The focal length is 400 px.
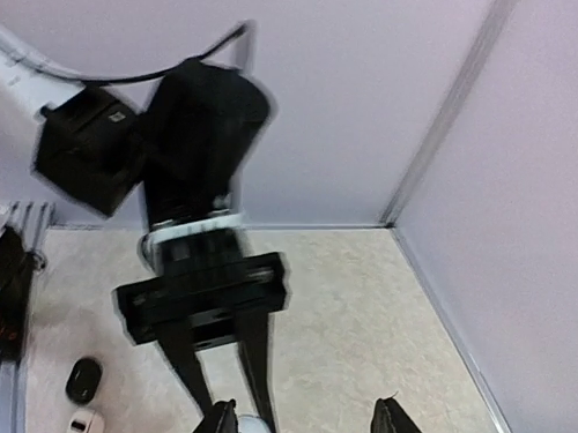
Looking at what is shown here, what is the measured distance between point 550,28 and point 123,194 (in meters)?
0.661

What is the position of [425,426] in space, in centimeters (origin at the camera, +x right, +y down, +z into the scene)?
(20.9, 32.5, 52.4)

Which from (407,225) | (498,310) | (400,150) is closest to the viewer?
(498,310)

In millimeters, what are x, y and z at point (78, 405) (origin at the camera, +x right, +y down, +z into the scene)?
(-270, 241, 414)

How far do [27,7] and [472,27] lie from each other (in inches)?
28.72

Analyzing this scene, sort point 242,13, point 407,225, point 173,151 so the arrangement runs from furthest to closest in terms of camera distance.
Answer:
point 407,225
point 242,13
point 173,151

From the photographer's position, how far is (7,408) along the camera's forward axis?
1.226ft

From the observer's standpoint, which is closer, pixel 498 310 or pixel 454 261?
pixel 498 310

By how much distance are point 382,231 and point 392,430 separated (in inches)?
31.68

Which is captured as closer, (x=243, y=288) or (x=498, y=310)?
(x=243, y=288)

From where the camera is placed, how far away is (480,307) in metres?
0.655

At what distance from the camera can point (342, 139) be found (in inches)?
28.48

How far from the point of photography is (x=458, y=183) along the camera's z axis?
71.9 cm

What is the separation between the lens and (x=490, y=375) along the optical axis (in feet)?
2.014

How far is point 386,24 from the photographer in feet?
1.899

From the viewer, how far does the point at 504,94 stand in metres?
0.602

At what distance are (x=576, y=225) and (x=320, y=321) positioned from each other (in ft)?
1.430

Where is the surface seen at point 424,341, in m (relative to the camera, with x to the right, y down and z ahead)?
(0.242, 0.224, 0.653)

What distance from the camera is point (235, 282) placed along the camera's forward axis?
209mm

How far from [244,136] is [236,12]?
37.0 centimetres

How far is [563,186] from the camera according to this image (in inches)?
19.79

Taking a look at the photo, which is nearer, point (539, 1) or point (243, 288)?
point (243, 288)

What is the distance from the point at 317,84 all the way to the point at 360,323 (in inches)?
16.11
